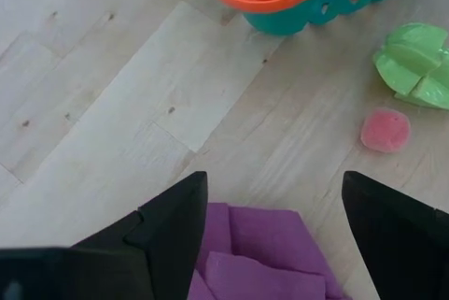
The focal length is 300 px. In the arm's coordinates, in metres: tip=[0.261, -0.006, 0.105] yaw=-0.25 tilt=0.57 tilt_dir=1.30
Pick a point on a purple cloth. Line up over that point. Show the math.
Purple cloth: pixel (246, 229)
Going straight down, the gripper lands at: (263, 195)
Offset right in the image ≈ -0.013 m
Offset up in the image ≈ -0.023 m
Image right, in the arm's axes = (cos(yaw), sin(yaw)) = (cos(-0.25), sin(-0.25)) = (0.969, -0.247)
Image up, in the arm's axes = (-sin(yaw), cos(yaw)) = (0.247, 0.969)
Move = offset right × image right + offset up × image up = -0.013 × (0.969, -0.247) + (-0.023) × (0.247, 0.969) = (-0.018, -0.019) m
Goal = tip + move = (0.261, -0.006) + (-0.018, -0.019) = (0.243, -0.025) m
Length of the move = √((-0.018)² + (-0.019)²) = 0.026 m
Lined up before the move (within 0.02 m)? 0.026 ≥ 0.02, so no
